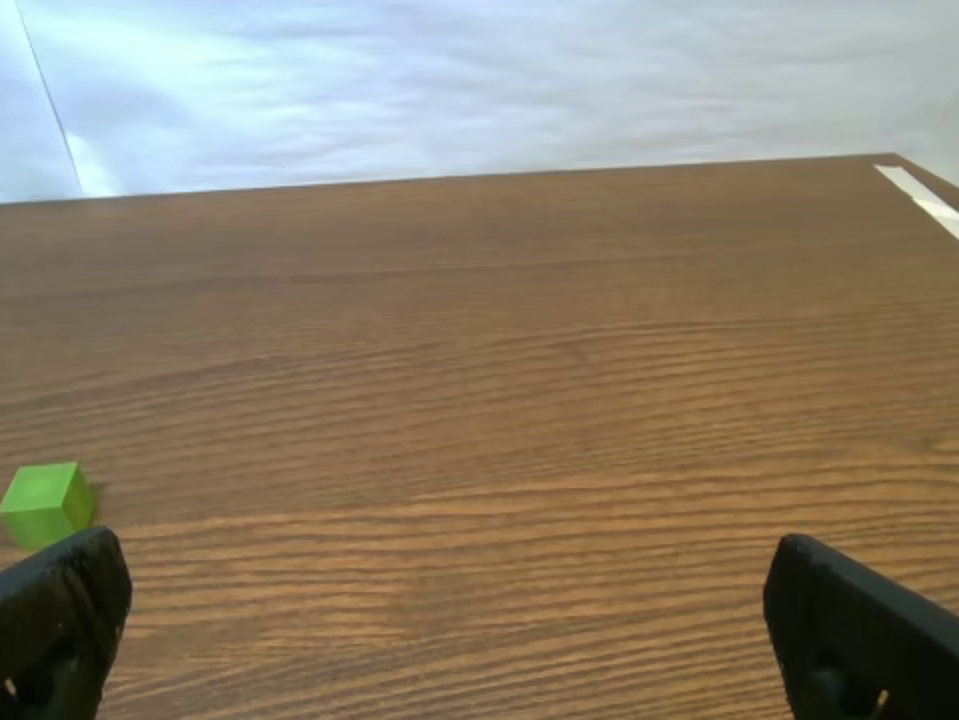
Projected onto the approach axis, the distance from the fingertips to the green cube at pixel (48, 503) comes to 14.7 cm.
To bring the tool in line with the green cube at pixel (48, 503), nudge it left.
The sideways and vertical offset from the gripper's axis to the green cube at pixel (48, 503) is 17.6 cm to the left and 11.4 cm down.
